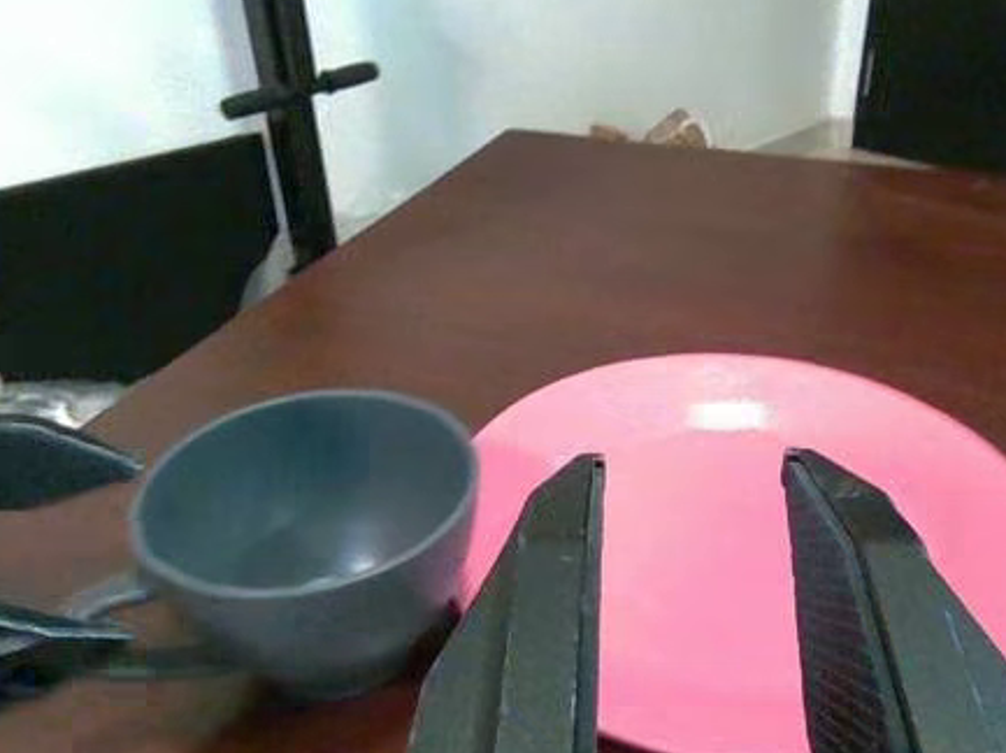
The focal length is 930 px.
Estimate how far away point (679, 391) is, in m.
0.415
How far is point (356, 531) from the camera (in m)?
0.325
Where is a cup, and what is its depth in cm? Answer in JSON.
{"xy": [300, 528], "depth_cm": 32.0}
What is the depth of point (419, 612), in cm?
27.1
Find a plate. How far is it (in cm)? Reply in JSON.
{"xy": [693, 431], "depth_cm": 40.0}
